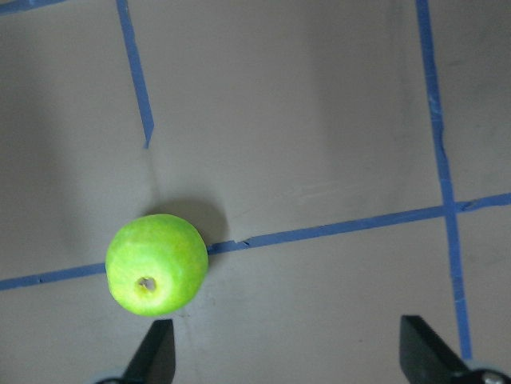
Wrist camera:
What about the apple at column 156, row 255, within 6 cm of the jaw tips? No.
